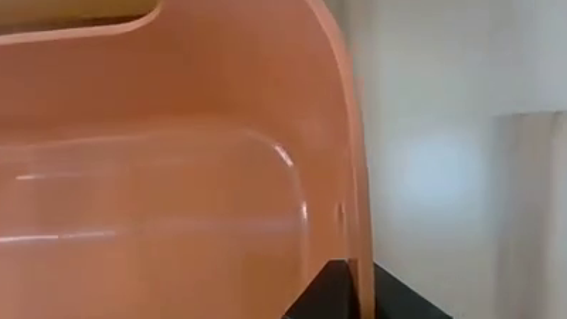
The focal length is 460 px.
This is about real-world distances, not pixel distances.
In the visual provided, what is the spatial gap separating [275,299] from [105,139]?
0.101 m

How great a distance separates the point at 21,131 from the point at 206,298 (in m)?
0.107

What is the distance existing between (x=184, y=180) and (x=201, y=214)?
0.053ft

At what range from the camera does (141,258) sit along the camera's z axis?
198 mm

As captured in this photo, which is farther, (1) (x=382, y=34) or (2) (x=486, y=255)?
(1) (x=382, y=34)

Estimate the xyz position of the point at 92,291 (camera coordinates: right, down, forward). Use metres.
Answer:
(-0.082, 0.057, 0.199)

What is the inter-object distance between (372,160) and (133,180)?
0.104m

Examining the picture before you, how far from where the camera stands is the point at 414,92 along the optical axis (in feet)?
0.667

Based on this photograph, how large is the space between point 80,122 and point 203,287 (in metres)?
0.087

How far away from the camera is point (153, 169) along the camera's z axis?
0.201 m

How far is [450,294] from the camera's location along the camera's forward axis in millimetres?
188

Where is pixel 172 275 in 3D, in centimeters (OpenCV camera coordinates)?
(-4.7, 5.0, 19.5)

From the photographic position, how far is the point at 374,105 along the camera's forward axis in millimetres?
205

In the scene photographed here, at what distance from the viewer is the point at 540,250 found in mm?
186

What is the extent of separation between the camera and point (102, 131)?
0.203 meters

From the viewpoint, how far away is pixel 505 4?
0.203m

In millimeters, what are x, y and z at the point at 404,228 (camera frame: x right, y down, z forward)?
(53, 30, 195)

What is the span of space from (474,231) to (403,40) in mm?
90

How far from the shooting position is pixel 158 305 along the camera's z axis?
0.194 meters
